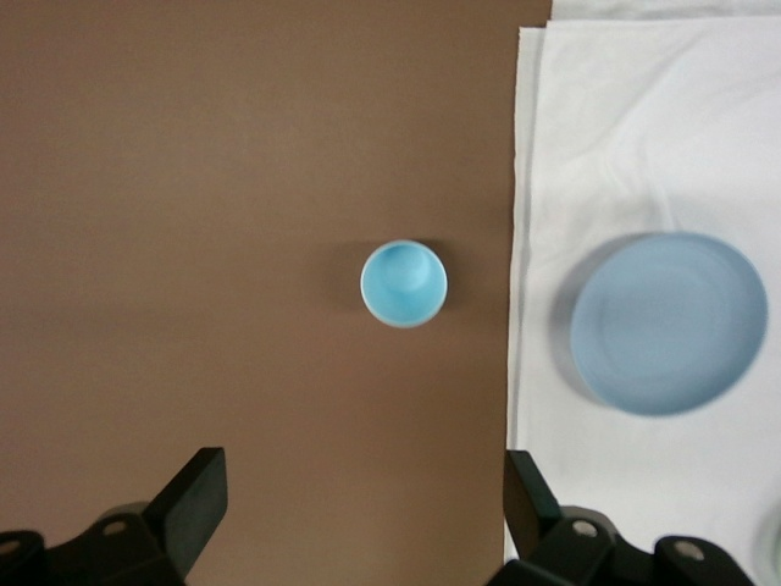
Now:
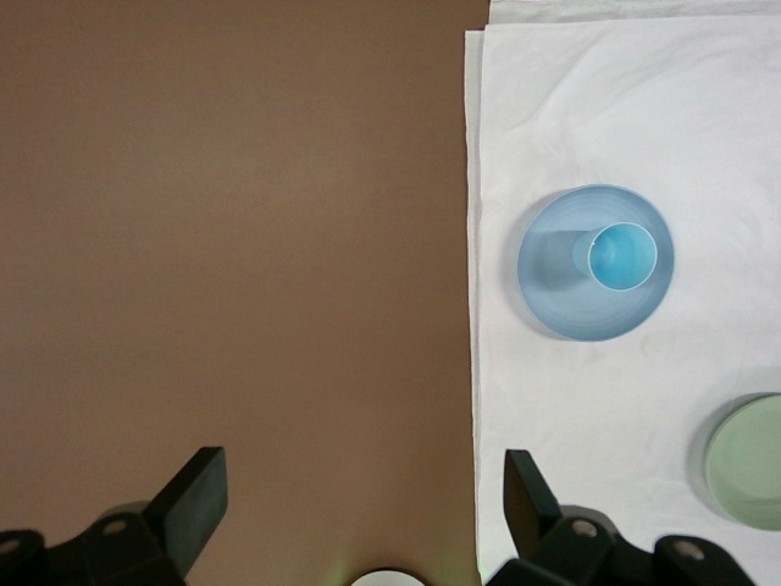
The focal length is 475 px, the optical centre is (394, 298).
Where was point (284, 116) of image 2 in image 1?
[285, 133]
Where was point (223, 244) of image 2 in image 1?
[210, 288]
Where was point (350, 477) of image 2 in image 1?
[359, 555]
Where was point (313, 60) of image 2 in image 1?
[322, 61]
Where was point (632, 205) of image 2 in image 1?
[718, 256]
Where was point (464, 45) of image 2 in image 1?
[518, 47]
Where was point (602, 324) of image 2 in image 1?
[668, 396]
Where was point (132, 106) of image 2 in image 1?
[92, 115]
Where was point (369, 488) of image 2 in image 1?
[380, 567]
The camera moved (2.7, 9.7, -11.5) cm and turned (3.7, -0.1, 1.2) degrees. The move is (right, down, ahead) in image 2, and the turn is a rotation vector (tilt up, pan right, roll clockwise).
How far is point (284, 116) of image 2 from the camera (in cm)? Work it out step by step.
Match in image 1: (285, 133)
Lens distortion: small
Corrected for the turn = (285, 133) rotated by (-3.7, 0.1, -1.2) degrees = (285, 169)
Parallax in y = 169 - 116 = 53 px
Pixels from centre = 169 - 298 = -129 px
Depth = (focal length · move down - pixels from centre · move ahead) / parallax = (475 · 9.7 - (-129) · (-11.5)) / 53 = (4607.5 - 1483.5) / 53 = 3124 / 53 = 58.9 cm
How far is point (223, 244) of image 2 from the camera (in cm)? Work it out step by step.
Match in image 1: (210, 288)
Lens distortion: small
Corrected for the turn = (210, 288) rotated by (-3.7, 0.1, -1.2) degrees = (211, 323)
Parallax in y = 323 - 244 = 79 px
Pixels from centre = 323 - 298 = 25 px
Depth = (focal length · move down - pixels from centre · move ahead) / parallax = (475 · 9.7 - 25 · (-11.5)) / 79 = (4607.5 - (-287.5)) / 79 = 4895 / 79 = 62.0 cm
